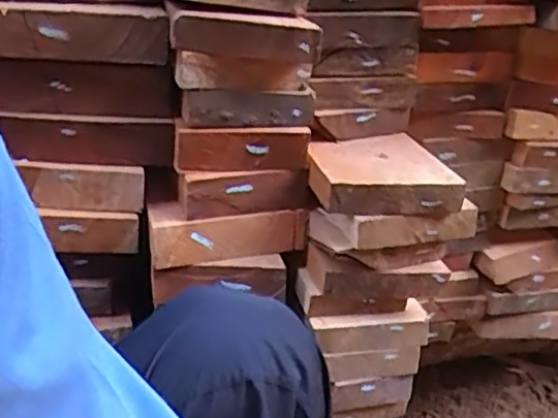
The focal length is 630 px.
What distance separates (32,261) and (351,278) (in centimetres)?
35.4

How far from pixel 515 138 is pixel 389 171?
0.745ft

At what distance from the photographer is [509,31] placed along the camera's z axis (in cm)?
65.0

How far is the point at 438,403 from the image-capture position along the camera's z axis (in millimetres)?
992

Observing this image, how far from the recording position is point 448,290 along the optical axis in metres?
0.779

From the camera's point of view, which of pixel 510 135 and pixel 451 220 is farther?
pixel 510 135

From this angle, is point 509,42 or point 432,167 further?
point 509,42

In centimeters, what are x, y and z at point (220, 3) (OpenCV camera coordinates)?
(-4.8, -17.1, 52.7)

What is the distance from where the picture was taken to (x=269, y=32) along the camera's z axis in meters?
0.530

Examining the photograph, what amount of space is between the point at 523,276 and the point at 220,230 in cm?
42.0

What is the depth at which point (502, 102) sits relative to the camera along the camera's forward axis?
0.688m

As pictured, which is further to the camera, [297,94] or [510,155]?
[510,155]

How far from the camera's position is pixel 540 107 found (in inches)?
27.68

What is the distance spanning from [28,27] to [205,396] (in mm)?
340

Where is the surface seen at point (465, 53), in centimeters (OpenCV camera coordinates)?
(19.4, -16.2, 64.9)

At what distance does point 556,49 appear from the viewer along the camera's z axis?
0.671m

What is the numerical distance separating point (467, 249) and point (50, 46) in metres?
0.524

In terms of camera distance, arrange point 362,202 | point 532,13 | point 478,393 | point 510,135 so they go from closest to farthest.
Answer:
point 362,202, point 532,13, point 510,135, point 478,393

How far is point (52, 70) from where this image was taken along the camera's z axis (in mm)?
545

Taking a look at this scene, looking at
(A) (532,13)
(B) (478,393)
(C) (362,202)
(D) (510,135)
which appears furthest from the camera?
(B) (478,393)

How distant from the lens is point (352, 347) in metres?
0.613

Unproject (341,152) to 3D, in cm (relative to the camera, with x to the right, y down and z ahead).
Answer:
(6.1, -5.5, 60.9)

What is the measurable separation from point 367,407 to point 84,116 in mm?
393
